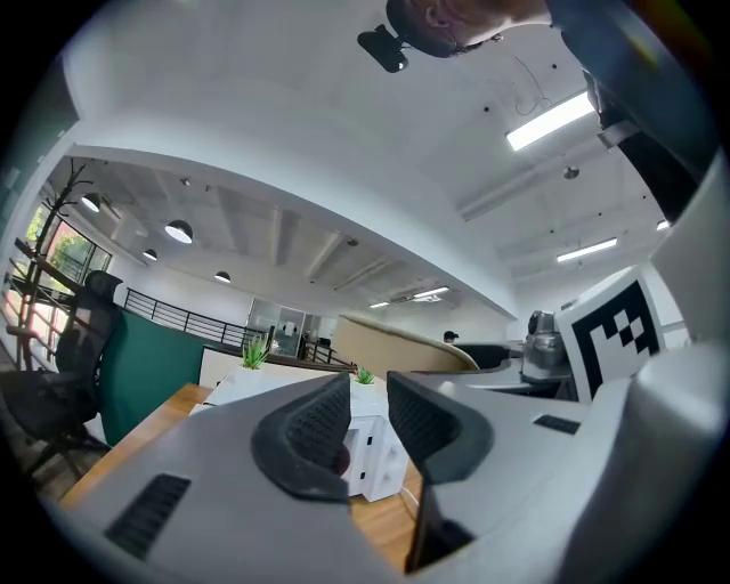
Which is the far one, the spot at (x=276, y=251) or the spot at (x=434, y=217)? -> the spot at (x=276, y=251)
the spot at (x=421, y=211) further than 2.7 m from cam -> no
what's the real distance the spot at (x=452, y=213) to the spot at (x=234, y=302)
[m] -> ~6.97 m
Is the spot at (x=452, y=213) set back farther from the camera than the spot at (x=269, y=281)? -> no
